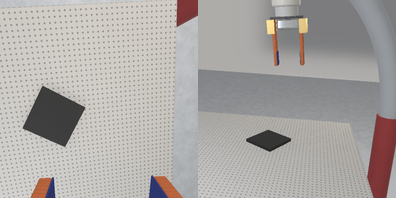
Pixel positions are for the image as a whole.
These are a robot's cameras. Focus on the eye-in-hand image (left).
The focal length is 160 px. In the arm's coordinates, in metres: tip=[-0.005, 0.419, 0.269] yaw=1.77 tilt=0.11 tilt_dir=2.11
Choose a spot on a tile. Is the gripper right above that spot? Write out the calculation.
Tile: at (53, 116)
Going straight down, the gripper lands at: (79, 118)
Gap right in the image: about -0.053 m
Gap up in the image: about 0.006 m
Image right, in the arm's axes = (cos(yaw), sin(yaw)) = (cos(1.77), sin(1.77)) = (-0.198, 0.980)
Image up, in the arm's axes = (-sin(yaw), cos(yaw)) = (-0.980, -0.198)
Move = gap right * image right + gap up * image up = -0.053 * (-0.198, 0.980) + 0.006 * (-0.980, -0.198) = (0.005, -0.053) m
New position = tip + move = (-0.005, 0.419) + (0.005, -0.053) = (0.000, 0.366) m
Distance to move = sqrt(0.005^2 + (-0.053)^2) = 0.053 m
Lined up (within 0.02 m)? 0.053 >= 0.02, so no
